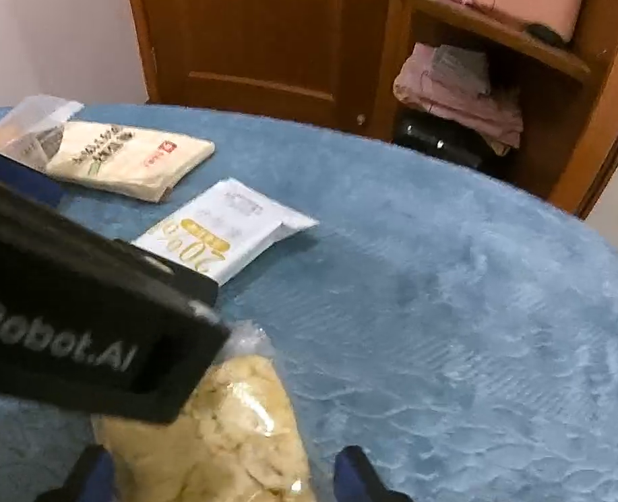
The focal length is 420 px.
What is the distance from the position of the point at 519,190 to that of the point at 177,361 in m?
0.26

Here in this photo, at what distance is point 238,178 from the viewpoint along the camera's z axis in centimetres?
22.5

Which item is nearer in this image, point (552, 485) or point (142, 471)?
point (142, 471)

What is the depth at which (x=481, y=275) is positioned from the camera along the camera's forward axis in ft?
0.64

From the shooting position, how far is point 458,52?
900mm

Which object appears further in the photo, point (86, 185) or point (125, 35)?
point (125, 35)

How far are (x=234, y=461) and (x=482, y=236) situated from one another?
176 mm

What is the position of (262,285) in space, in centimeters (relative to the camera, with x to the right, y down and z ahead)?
(-2.0, 1.5, 17.7)

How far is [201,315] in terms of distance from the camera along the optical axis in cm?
6.0

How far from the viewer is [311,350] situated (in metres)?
0.16

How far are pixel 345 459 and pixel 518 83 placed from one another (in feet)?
3.42

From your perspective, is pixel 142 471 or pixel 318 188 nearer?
pixel 142 471

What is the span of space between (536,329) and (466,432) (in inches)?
2.79

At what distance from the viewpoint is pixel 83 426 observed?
0.415ft

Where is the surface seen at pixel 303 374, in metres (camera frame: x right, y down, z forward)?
(-0.001, 0.046, 0.151)

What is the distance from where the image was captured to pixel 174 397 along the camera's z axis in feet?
0.20

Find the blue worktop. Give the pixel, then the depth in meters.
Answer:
[458,352], 0.165 meters

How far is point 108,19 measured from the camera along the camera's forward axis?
3.664ft
